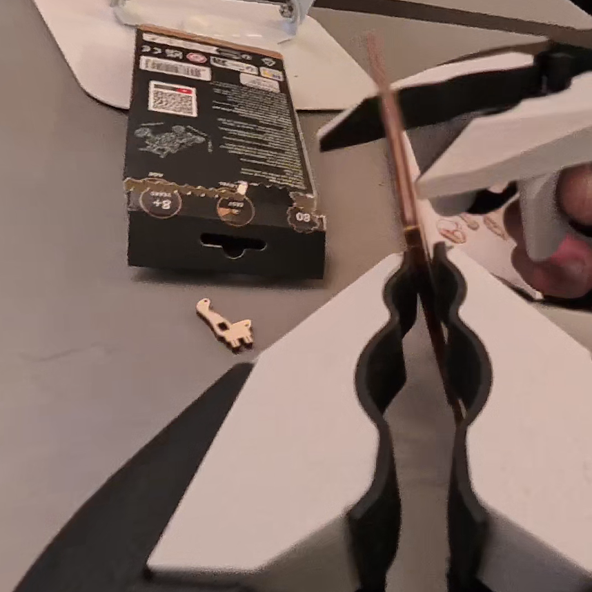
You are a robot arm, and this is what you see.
Q1. Judging from the image, how far is the spot at pixel x=306, y=177 from the spot at pixel x=299, y=174? Use centimetres.
A1. About 0.5 cm

Q2. How long would a straight line from the spot at pixel x=566, y=455 to the spot at pixel x=114, y=21 be? Use centimetres.
A2. About 45.7 cm

Q3. Could you estimate how far the spot at pixel x=316, y=278 is from the camera? Use centimetres.
A3. About 30.1 cm

Q4. Please estimate how far the spot at pixel x=314, y=75 lies from the spot at pixel x=33, y=241. Use centimetres.
A4. About 26.7 cm

